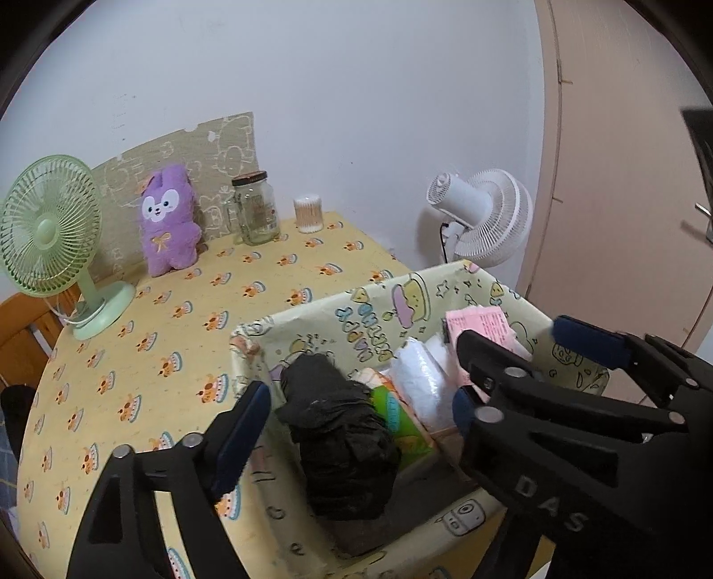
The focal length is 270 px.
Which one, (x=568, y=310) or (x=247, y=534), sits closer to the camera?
(x=247, y=534)

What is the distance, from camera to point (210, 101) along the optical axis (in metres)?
0.39

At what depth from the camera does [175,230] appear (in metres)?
0.43

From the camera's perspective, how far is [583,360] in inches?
5.08

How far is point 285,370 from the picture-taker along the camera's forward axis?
16.6 centimetres

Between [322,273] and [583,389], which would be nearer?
[583,389]

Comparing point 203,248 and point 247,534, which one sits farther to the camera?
point 203,248

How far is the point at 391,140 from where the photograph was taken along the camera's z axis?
0.62 meters

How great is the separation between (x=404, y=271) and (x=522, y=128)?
909mm

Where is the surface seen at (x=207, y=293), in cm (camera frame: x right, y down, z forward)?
(-23.9, -2.8, 38.4)

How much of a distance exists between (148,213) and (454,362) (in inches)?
22.74

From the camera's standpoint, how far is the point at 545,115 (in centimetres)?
67.2

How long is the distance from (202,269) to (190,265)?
1.88 inches

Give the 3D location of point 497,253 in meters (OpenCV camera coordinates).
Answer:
(0.340, -0.143, 0.606)

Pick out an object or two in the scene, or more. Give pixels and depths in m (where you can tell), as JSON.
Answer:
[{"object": "glass jar", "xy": [256, 206]}, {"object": "yellow cartoon-print fabric bin", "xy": [356, 311], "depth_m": 0.190}, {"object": "cotton-swab tub", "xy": [308, 214], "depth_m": 0.522}, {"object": "purple plush rabbit", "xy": [166, 222], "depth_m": 0.412}, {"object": "green desk fan", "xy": [48, 232]}, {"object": "pink packet", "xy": [481, 321], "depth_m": 0.164}]

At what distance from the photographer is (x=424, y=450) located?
0.425 ft

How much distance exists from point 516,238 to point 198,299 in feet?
2.22

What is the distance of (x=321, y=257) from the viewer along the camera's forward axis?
0.45 meters
